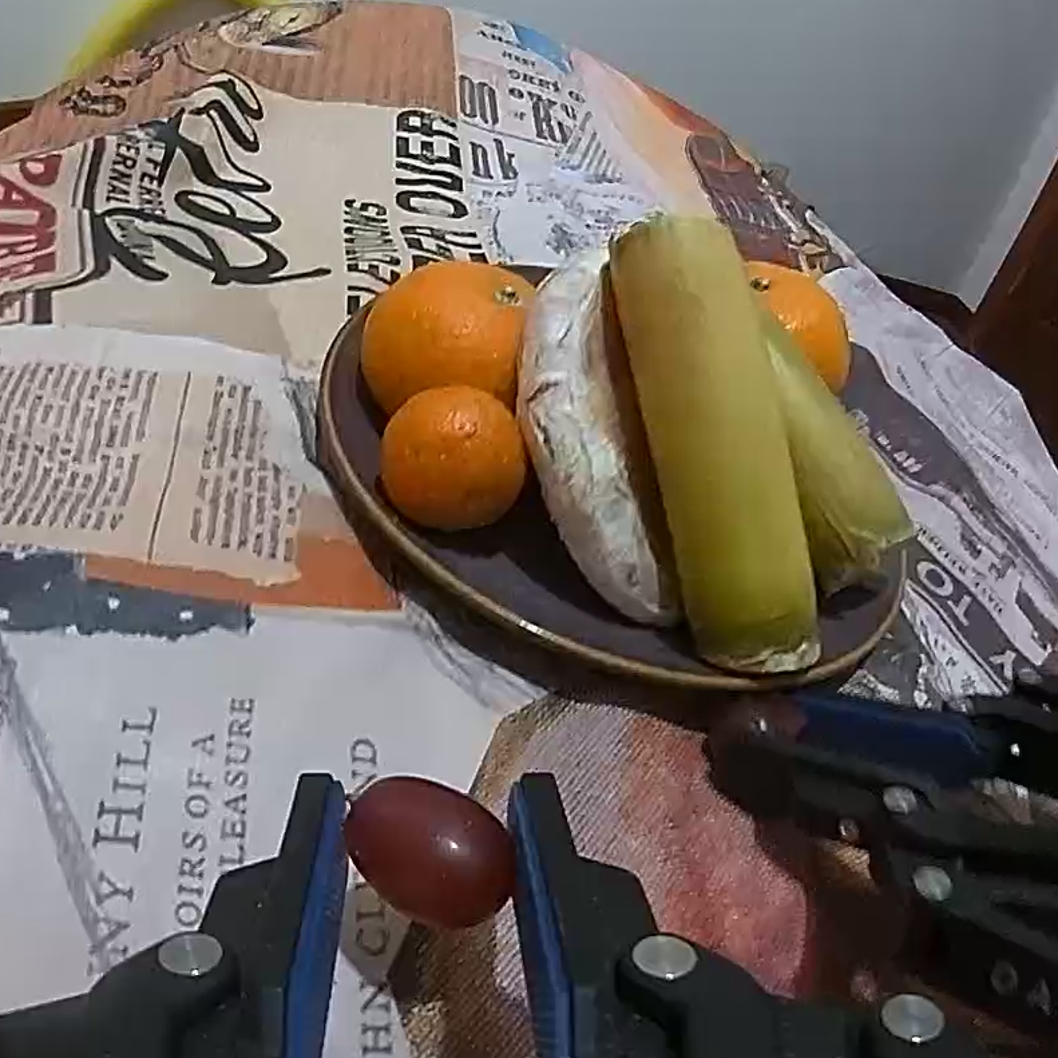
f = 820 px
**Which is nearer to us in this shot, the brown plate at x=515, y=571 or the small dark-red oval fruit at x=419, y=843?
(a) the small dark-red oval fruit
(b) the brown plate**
(a)

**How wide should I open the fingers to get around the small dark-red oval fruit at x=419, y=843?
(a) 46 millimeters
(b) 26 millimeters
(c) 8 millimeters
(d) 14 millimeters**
(b)

